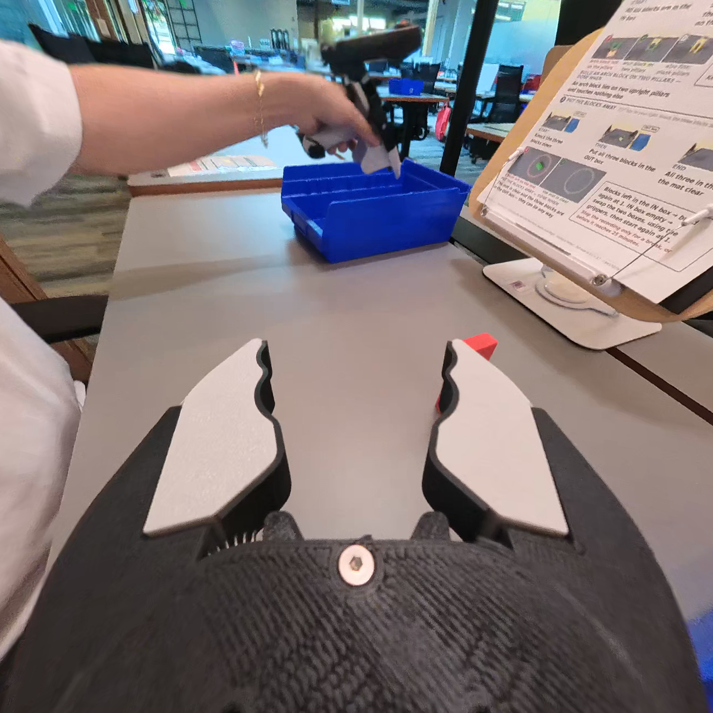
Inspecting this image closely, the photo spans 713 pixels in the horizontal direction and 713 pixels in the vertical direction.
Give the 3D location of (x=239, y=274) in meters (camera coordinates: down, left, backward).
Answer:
(-0.129, 0.184, -0.470)

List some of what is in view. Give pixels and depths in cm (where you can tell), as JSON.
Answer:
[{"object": "grey table", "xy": [308, 307], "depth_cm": 41.9}, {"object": "red block", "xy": [481, 343]}, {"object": "printed instruction sheet", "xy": [617, 155], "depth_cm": 32.4}]

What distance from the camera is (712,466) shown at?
278mm

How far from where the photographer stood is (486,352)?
250 millimetres

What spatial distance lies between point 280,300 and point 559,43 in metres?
2.079

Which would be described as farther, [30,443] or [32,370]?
[32,370]

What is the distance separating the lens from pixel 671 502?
0.252 m

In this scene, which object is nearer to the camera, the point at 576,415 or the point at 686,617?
the point at 686,617

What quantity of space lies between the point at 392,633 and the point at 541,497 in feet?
0.138

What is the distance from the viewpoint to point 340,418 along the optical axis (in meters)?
0.293

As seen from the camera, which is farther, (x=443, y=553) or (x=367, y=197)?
(x=367, y=197)

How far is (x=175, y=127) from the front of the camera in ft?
1.117

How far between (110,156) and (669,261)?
57.7 centimetres

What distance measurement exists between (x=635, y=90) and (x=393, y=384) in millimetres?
406

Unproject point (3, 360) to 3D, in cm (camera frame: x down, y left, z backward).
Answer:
(0.3, 28.7, -24.3)

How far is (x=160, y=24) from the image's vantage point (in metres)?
4.687

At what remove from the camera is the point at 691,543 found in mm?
230

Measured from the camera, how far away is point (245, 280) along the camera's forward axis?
458mm
